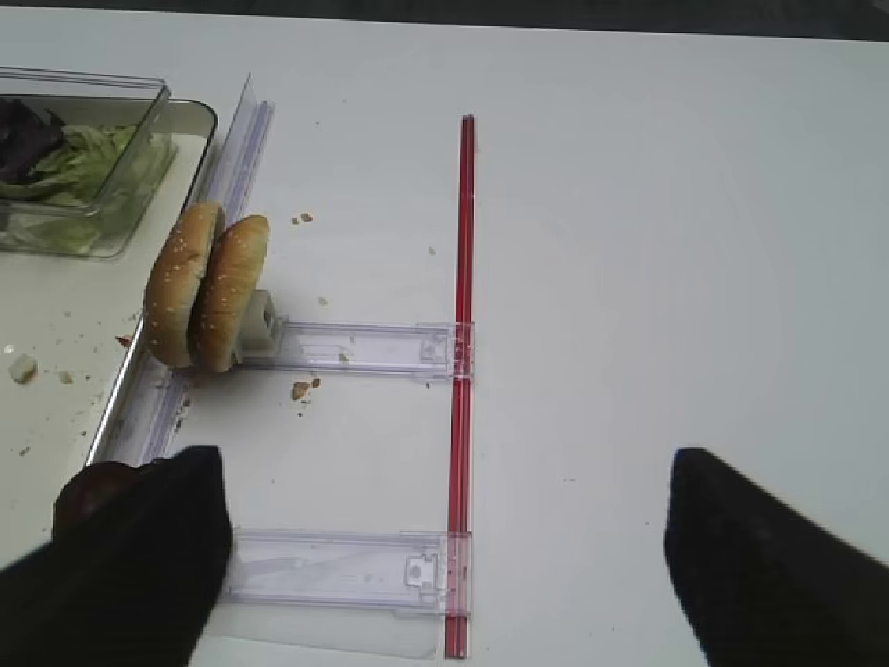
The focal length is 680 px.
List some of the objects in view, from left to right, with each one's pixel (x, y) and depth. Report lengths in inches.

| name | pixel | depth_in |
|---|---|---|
| metal tray | [68, 314] | 16.6 |
| green lettuce | [72, 175] | 18.3 |
| clear plastic bin | [115, 150] | 18.8 |
| clear plastic rail | [229, 186] | 19.6 |
| clear plastic rail | [420, 573] | 13.1 |
| clear plastic rail | [445, 350] | 16.3 |
| red strip | [456, 638] | 12.5 |

